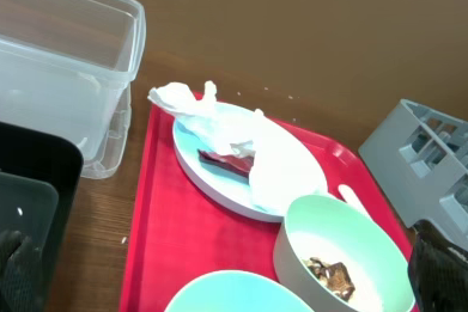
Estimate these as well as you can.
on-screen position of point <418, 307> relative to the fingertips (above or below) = below
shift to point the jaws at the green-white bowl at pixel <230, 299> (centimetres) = right: 0.4; down: 14.2
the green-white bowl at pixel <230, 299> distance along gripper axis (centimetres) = 9.9
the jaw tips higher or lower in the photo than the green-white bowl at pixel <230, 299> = higher
